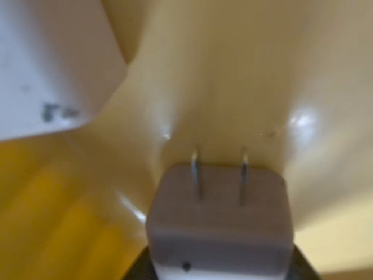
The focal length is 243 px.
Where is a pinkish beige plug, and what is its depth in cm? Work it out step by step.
Pixel: (218, 221)
Endpoints: (146, 226), (292, 250)
Size in the image = √((292 − 146)² + (250 − 226)²) = 148 px
Actual size ≈ 4.3 cm
Distance from the camera = focal length × actual size / size in the image = 243 × 4.3 / 148 = 7.1 cm
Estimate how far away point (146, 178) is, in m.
0.10
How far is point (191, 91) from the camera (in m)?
0.08
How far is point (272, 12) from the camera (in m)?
0.06
